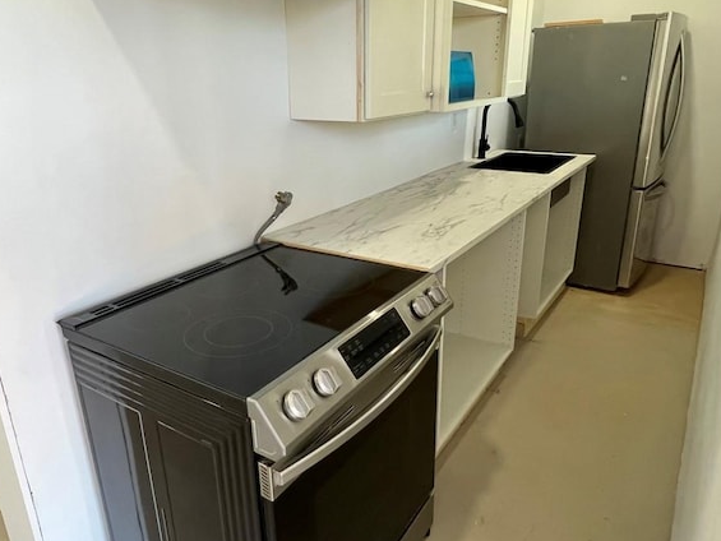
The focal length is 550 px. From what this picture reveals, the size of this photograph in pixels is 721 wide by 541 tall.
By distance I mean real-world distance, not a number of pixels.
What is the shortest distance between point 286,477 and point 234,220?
90cm

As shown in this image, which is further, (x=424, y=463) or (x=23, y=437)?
(x=424, y=463)

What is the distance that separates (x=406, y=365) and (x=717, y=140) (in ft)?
11.3

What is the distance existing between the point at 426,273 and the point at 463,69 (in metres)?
1.22

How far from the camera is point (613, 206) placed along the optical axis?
11.4 feet

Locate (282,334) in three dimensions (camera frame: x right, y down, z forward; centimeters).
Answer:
(-17, 14, 120)

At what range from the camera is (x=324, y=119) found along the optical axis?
1783 millimetres

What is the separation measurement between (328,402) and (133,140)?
81cm

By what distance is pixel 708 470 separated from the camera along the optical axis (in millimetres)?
1183

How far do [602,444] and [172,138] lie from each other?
195 centimetres

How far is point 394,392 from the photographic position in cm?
128

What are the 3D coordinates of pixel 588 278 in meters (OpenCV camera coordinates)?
(1.51, 0.05, 3.69)

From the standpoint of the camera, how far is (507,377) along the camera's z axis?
8.78 feet

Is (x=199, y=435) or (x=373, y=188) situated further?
(x=373, y=188)

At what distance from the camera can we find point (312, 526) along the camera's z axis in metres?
1.14

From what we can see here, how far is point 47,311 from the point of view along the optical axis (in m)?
1.23

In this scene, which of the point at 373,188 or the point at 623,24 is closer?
the point at 373,188

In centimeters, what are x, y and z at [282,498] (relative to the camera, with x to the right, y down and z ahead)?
(-14, 42, 103)

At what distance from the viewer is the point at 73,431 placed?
1.34 m

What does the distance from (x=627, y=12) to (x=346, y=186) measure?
110 inches

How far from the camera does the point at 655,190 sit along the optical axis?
360 centimetres

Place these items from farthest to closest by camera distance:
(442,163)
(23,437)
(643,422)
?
(442,163)
(643,422)
(23,437)

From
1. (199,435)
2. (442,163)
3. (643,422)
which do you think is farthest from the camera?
(442,163)
